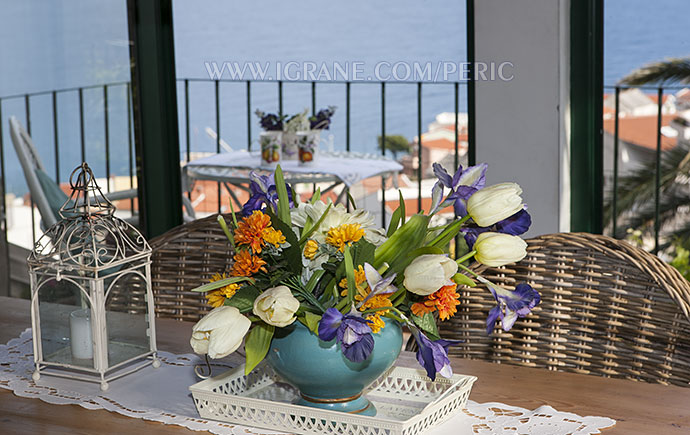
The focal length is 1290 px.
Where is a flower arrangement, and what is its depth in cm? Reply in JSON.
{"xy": [362, 269], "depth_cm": 173.7}
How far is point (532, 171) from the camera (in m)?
3.847
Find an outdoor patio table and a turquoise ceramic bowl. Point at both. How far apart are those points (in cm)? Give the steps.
Outdoor patio table: pixel (292, 169), depth ≈ 435.6 cm
Turquoise ceramic bowl: pixel (331, 366), depth ≈ 179.6 cm
Difference across the image ≈ 40.3 cm
Depth difference = 435.6 - 179.6 = 256.0 cm
Straight-line distance = √(difference across the image² + depth difference²) = √(40.3² + 256.0²) = 259.2 cm
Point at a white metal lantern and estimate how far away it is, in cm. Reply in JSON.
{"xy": [92, 291], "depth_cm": 194.5}
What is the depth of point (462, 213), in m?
1.795
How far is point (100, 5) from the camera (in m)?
4.309
